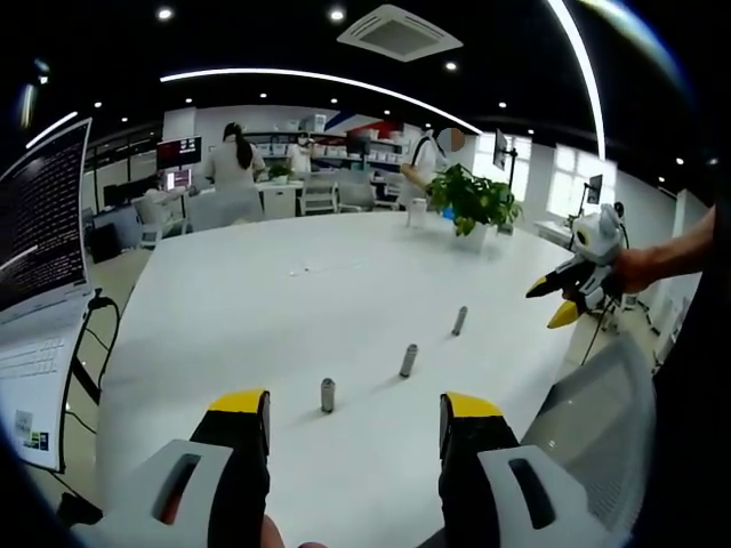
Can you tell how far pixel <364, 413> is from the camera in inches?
10.7 in.
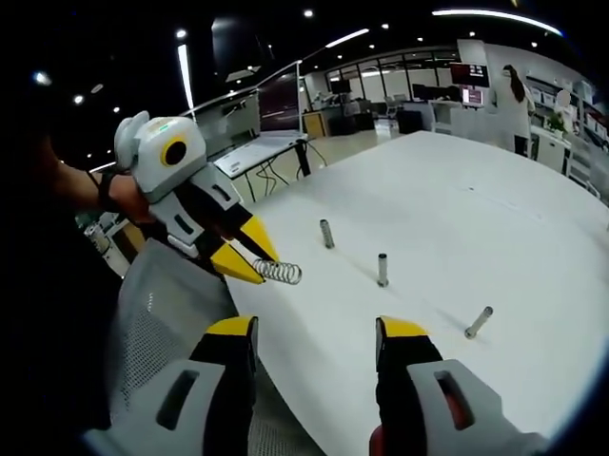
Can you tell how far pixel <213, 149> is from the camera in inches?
197.9 in.
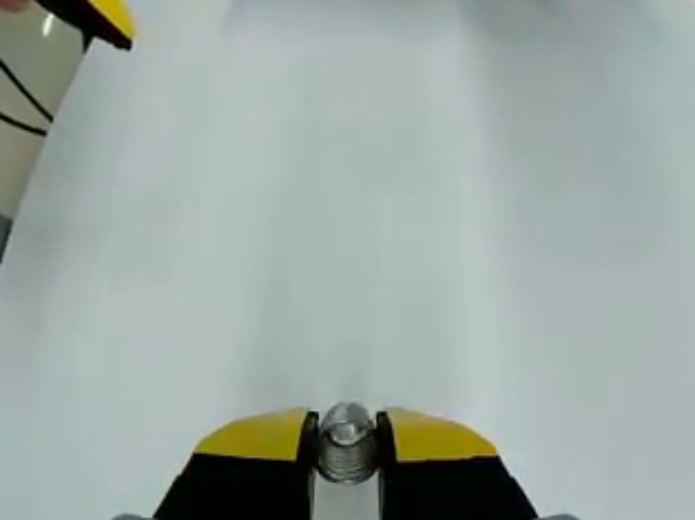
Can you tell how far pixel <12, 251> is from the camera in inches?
8.8 in.
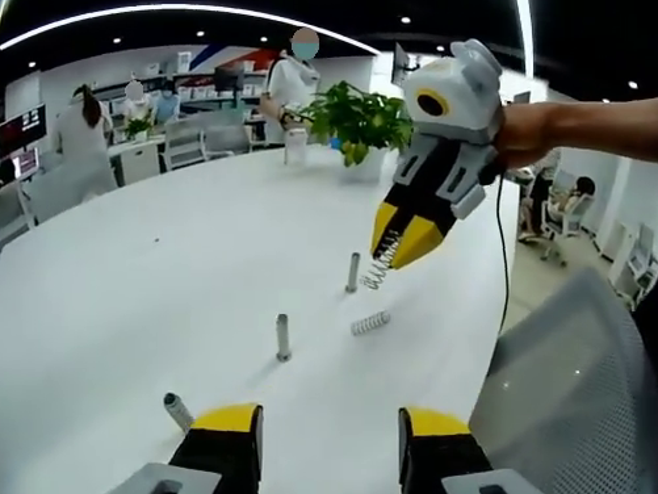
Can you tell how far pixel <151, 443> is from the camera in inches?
6.5 in.
